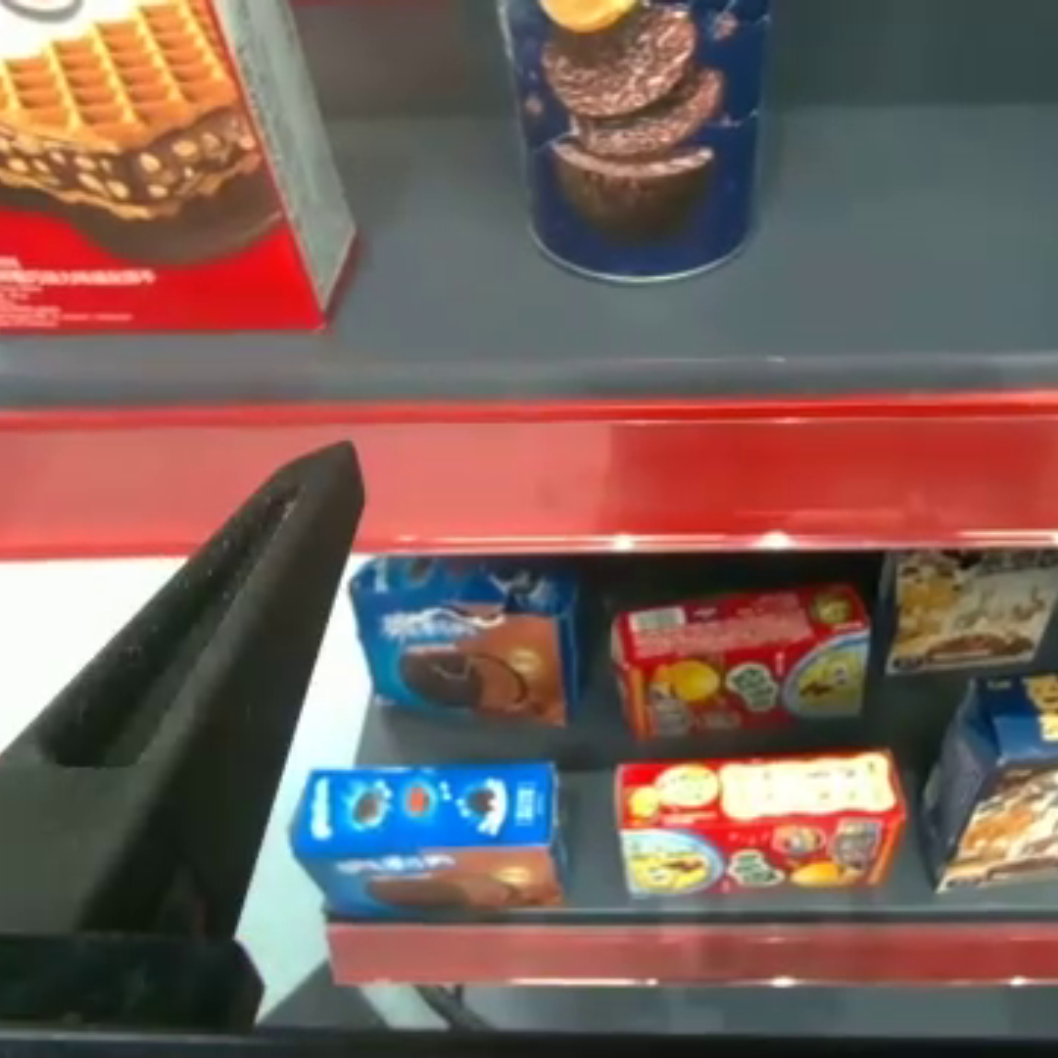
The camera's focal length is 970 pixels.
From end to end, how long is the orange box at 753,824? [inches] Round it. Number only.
6
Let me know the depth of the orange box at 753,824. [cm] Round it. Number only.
53
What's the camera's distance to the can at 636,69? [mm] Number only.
238
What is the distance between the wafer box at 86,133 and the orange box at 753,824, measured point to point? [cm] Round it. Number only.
44
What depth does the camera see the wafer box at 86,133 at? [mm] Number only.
226
